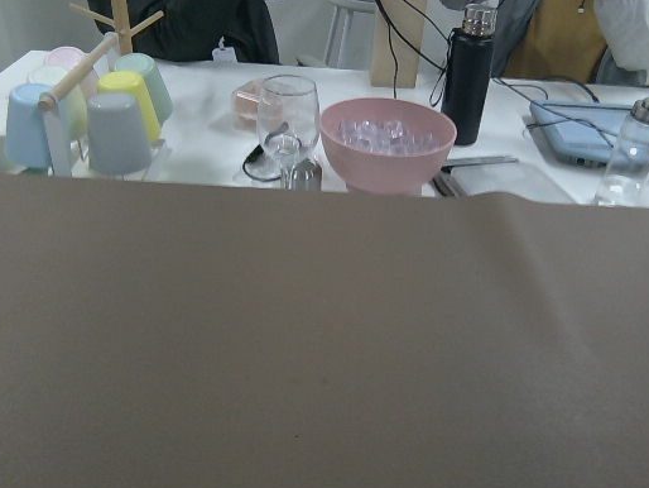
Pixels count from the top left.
<question>In this picture, how far from the camera is point x=6, y=378 in cm? Tell me briefly.</question>
<answer>Point x=6, y=378 is at a depth of 42.1 cm.</answer>
<question>What's the camera depth reading for point x=235, y=85 in cm? Tell me briefly.</question>
<answer>Point x=235, y=85 lies at roughly 96.8 cm from the camera.</answer>
<question>What is the distance between the camera and point x=193, y=36 in cm? Tell me briefly.</question>
<answer>Along the camera's viewing axis, point x=193, y=36 is 101.7 cm out.</answer>
<question>depth check: point x=510, y=463 vs point x=389, y=247, which is farther
Tell me briefly.</question>
<answer>In this photo, of point x=510, y=463 and point x=389, y=247, the more distant one is point x=389, y=247.</answer>
<question>What is the depth value of point x=101, y=256 in cm? Tell me briefly.</question>
<answer>Point x=101, y=256 sits 51.0 cm from the camera.</answer>
<question>Does point x=645, y=345 sit beyond the 20 cm mark from the camera?</question>
<answer>yes</answer>
<question>What distance is there between point x=510, y=463 and point x=6, y=378 in cm? Tell me briefly.</question>
<answer>The vector from point x=510, y=463 to point x=6, y=378 has a length of 34.8 cm.</answer>
<question>Let me check the distance from point x=193, y=36 to point x=101, y=256. Use cm. Tell me briefly.</question>
<answer>The distance from point x=193, y=36 to point x=101, y=256 is 62.9 cm.</answer>
